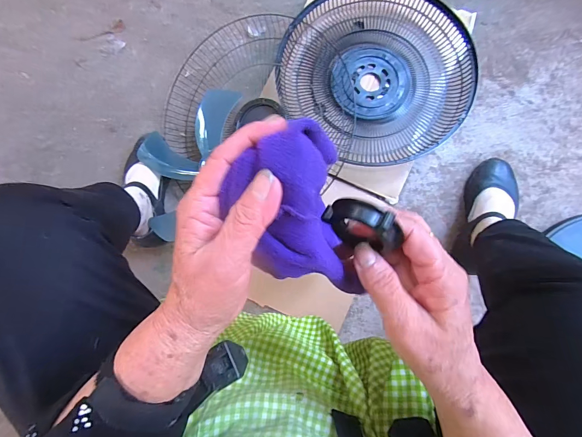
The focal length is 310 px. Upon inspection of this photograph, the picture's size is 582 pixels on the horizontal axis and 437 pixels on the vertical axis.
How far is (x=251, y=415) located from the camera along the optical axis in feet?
1.034

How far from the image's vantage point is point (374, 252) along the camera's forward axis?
21.2 cm

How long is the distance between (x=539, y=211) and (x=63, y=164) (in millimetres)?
1039

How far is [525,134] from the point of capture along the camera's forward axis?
2.207 feet

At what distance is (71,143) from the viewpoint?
72.1cm

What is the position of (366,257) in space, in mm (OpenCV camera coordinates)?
(51, 26, 212)

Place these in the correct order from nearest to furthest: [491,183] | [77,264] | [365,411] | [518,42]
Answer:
[77,264]
[365,411]
[491,183]
[518,42]

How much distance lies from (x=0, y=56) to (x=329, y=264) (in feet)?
3.275

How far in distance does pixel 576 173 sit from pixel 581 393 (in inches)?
23.04

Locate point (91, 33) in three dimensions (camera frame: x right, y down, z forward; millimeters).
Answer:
(-482, -447, 747)

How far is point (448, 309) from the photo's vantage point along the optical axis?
192 millimetres

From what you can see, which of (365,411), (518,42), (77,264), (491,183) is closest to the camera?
(77,264)

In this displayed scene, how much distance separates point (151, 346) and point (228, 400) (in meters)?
0.169

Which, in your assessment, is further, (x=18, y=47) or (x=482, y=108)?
(x=18, y=47)

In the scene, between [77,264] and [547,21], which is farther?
[547,21]

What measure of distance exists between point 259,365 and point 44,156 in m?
0.699

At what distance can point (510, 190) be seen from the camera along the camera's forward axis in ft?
2.060

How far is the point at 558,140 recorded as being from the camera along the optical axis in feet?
2.187

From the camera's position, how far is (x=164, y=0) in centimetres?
74.5

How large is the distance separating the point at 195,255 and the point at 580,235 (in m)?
0.747

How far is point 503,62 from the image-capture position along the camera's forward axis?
69.0 cm

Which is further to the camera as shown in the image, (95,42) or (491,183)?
(95,42)

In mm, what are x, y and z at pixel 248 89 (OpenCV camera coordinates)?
(-96, -292, 701)
